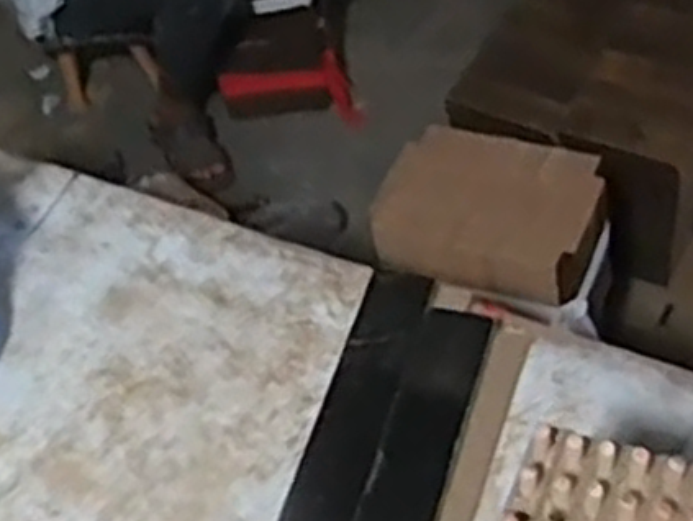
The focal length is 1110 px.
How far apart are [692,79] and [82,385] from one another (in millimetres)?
1130

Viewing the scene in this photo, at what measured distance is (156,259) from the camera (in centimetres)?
100.8

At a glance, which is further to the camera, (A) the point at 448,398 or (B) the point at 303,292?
(B) the point at 303,292

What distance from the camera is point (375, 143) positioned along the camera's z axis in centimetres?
241.1

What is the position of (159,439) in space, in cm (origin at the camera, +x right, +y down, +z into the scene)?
(-14.2, 13.7, 85.5)

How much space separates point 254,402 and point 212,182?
1432mm

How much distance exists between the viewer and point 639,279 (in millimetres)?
1739

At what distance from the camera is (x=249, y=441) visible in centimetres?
84.9

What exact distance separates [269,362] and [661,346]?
102.4 centimetres

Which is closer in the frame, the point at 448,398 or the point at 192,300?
the point at 448,398

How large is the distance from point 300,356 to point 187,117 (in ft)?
4.603

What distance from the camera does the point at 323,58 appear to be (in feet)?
7.767

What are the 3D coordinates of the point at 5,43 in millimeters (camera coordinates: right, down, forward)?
(-837, -533, 2817)

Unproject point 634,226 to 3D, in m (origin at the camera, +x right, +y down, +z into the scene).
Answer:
(0.441, -0.051, 1.683)

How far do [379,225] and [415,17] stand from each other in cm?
130.3

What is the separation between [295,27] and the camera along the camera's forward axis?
2322 millimetres

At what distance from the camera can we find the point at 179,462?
33.02 inches

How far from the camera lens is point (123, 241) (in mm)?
1030

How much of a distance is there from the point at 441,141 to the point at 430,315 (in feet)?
1.935

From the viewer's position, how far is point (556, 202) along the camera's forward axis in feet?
4.371

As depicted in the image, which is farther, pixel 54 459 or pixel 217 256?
pixel 217 256
